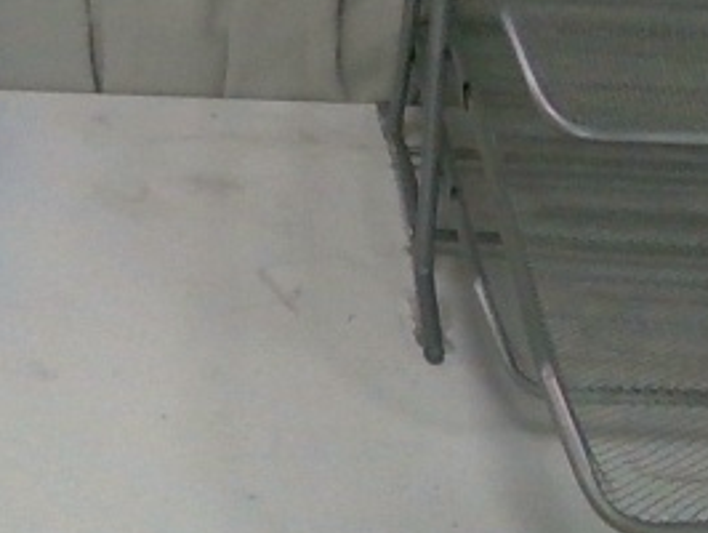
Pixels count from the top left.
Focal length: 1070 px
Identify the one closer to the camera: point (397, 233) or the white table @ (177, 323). The white table @ (177, 323) is closer.
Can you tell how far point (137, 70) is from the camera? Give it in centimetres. Looks like 72.0 centimetres.
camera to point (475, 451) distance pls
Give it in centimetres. 48.2 centimetres.
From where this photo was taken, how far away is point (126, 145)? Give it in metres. 0.685 metres from the camera.
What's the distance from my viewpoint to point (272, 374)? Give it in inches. Point (272, 374) sits about 20.1 inches away.
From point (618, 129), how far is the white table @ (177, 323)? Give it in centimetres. My estimate is 24.6 centimetres.
